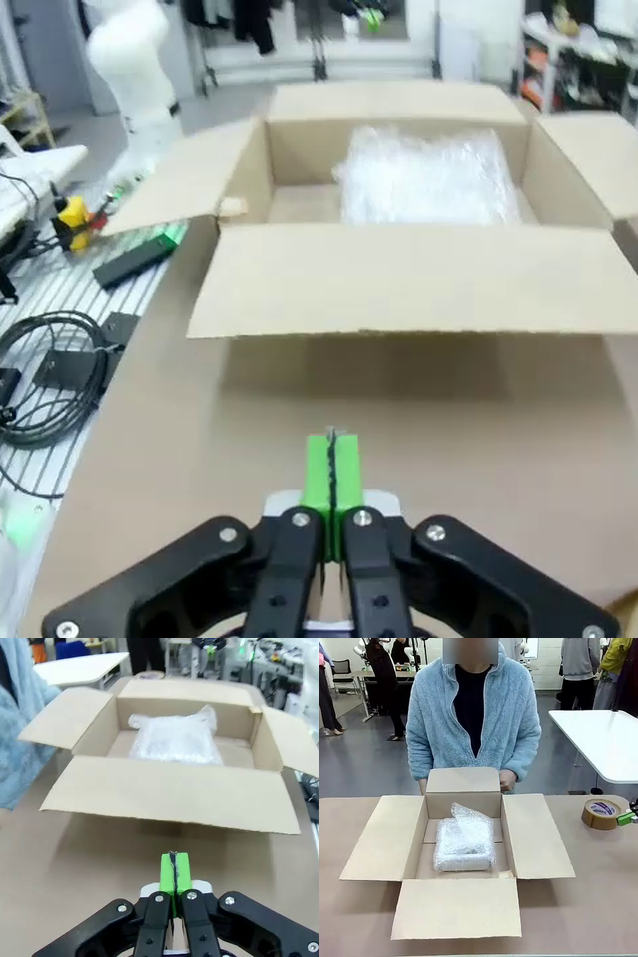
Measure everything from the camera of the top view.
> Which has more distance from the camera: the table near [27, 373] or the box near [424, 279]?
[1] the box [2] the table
2
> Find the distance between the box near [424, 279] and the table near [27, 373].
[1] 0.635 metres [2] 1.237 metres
1
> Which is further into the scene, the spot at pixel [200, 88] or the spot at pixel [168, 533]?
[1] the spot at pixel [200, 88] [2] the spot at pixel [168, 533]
1
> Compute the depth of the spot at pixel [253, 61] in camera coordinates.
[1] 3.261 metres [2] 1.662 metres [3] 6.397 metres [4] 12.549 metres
1
